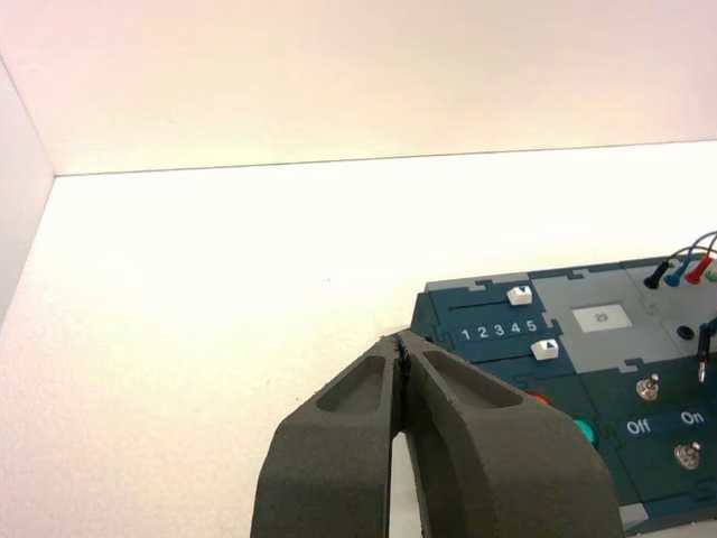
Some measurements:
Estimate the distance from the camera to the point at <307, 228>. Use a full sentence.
The distance from the camera to the point at <307, 228> is 60.4 centimeters.
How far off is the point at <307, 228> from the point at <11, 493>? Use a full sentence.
The point at <307, 228> lies at a distance from the point at <11, 493> of about 38.4 centimeters.
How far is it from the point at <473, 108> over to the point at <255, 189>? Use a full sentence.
The straight-line distance between the point at <473, 108> and the point at <255, 189> is 31.4 centimeters.
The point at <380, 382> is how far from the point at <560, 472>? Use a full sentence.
The point at <560, 472> and the point at <380, 382> are 4.2 centimeters apart.
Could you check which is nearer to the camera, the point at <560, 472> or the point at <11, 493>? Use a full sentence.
Of the point at <560, 472> and the point at <11, 493>, the camera is closer to the point at <560, 472>.
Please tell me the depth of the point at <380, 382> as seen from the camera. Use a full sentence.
The z-distance from the camera to the point at <380, 382> is 10.3 centimeters.
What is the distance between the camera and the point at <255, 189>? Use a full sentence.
In this image, the depth of the point at <255, 189> is roughly 64.6 centimeters.
